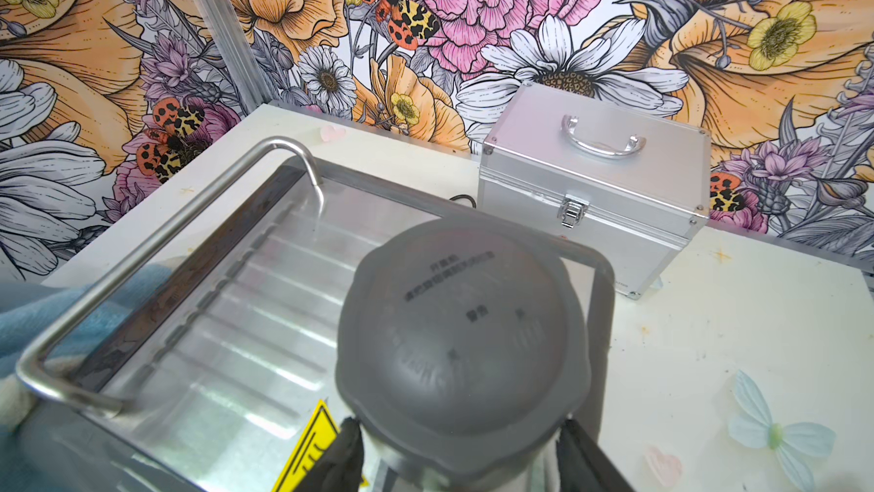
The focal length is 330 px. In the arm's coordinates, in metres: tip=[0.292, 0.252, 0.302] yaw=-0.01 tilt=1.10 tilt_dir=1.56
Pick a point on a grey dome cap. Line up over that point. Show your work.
Grey dome cap: pixel (456, 344)
Going straight down, the gripper lands at: (458, 487)
Gap right in the picture ≈ -0.002 m
Gap up in the picture ≈ 0.016 m
Picture right, in the arm's axes = (cos(yaw), sin(yaw)) = (cos(-0.01), sin(-0.01)) = (1.000, -0.010)
Picture up, in the arm's axes = (-sin(yaw), cos(yaw)) = (0.010, 1.000)
Move = gap right × picture right + gap up × picture up = -0.002 × (1.000, -0.010) + 0.016 × (0.010, 1.000) = (-0.002, 0.016) m
Goal = tip + move = (0.292, 0.252) + (-0.002, 0.016) = (0.290, 0.268) m
Length of the move = √((-0.002)² + 0.016²) = 0.016 m
Lined up before moving (within 0.02 m)? 0.016 < 0.02, so yes
